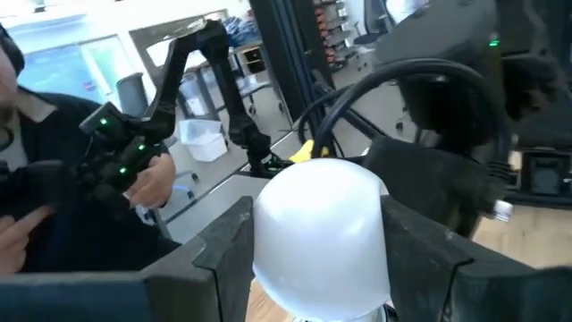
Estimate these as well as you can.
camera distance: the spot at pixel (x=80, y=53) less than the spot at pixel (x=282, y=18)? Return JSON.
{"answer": false}
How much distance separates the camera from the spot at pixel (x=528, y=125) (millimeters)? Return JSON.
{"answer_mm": 369}
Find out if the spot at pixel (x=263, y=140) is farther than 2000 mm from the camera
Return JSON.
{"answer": false}
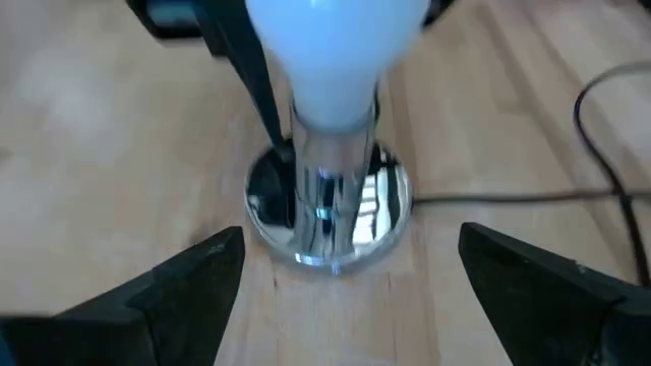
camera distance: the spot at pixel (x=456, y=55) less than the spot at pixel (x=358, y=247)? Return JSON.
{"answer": false}
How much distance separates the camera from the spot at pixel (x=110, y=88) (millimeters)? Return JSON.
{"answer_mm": 266}
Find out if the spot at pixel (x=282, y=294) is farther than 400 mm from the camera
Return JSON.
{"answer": false}
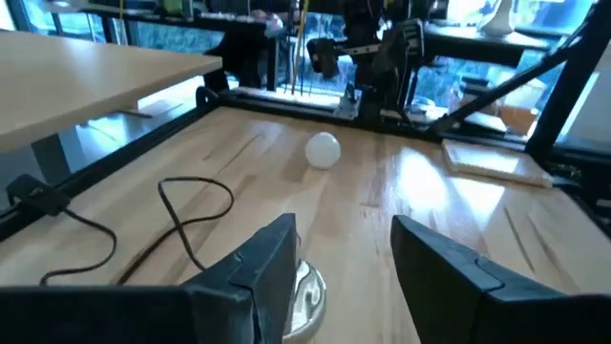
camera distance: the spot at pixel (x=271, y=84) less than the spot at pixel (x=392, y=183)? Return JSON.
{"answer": false}
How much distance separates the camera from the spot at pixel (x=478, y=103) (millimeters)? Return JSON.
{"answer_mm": 629}
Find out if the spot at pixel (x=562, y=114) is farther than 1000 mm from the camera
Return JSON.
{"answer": false}
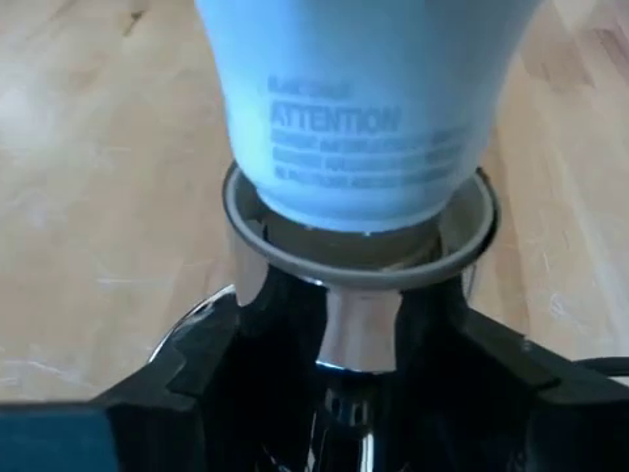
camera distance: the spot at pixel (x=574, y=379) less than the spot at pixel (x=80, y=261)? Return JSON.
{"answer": true}
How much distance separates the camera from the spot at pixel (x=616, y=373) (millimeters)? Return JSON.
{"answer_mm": 165}
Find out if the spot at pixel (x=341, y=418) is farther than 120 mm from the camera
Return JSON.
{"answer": false}
